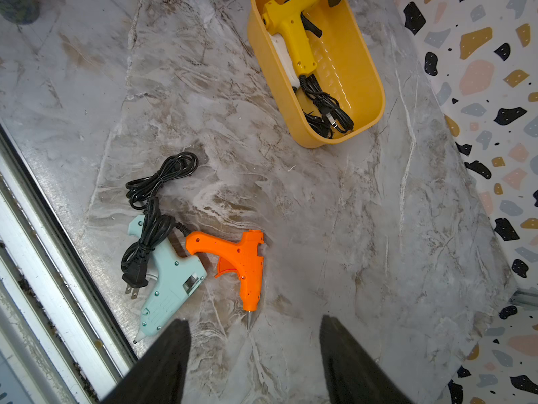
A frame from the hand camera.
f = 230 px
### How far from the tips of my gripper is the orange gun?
roughly 21.5 cm

